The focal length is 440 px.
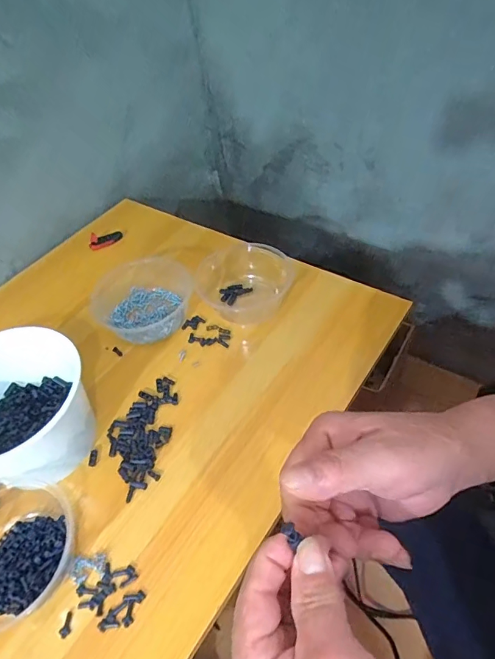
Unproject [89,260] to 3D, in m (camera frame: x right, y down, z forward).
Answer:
(-0.269, -0.116, 0.746)

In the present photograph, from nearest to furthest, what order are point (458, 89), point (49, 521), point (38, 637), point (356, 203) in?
1. point (38, 637)
2. point (49, 521)
3. point (458, 89)
4. point (356, 203)

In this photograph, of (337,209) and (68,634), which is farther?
(337,209)

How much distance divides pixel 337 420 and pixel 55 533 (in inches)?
13.50

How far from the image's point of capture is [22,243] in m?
0.741

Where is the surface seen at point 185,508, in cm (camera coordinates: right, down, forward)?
(-6.5, 18.9, 46.4)

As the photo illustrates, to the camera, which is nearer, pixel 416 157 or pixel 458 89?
pixel 458 89

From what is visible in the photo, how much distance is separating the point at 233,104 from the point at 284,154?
143 millimetres

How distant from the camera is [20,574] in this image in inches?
16.77

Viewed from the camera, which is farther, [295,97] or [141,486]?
[295,97]

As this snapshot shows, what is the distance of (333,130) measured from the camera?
82.3cm

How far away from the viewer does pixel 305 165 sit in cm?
93.0

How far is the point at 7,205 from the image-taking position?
0.705 m

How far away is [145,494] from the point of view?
1.566 ft

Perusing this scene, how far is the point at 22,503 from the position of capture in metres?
0.476

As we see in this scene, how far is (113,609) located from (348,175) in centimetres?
82.3

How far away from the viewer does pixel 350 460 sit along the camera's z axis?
0.777 feet

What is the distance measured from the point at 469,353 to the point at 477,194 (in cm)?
42.8

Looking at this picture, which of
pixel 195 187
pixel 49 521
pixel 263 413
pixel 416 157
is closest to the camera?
pixel 49 521

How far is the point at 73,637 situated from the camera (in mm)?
399

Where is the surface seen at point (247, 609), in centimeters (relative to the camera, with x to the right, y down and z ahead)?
(0.0, 13.6, 21.4)

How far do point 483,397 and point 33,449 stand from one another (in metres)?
0.409

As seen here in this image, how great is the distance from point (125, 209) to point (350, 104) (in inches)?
16.85
